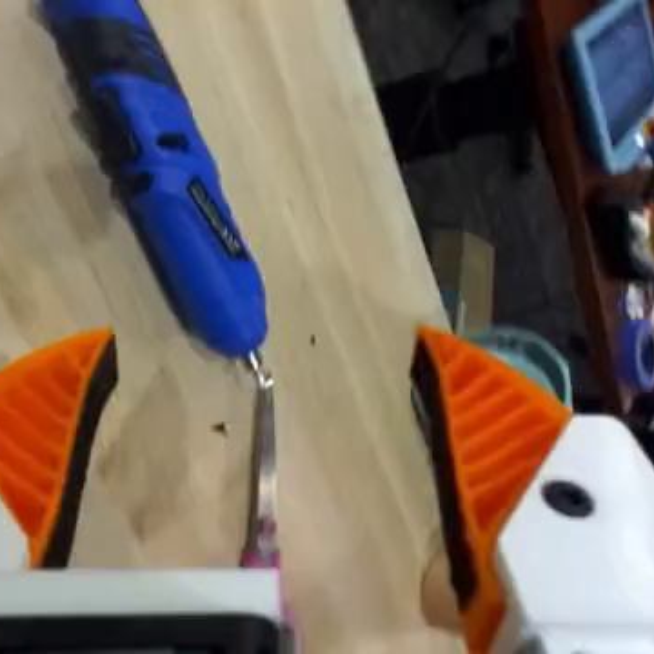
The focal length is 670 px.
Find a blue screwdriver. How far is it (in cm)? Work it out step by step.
Location: (173, 182)
Edge pixels: (115, 191), (207, 150)
Size in the image = sqrt((207 - 115)^2 + (191 - 150)^2) = 101 px
Real size ≈ 3.0 cm
Distance = focal length * real size / size in the image = 670 * 3.0 / 101 = 19.9 cm
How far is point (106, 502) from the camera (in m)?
0.229
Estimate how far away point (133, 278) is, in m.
0.205
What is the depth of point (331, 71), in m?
0.226
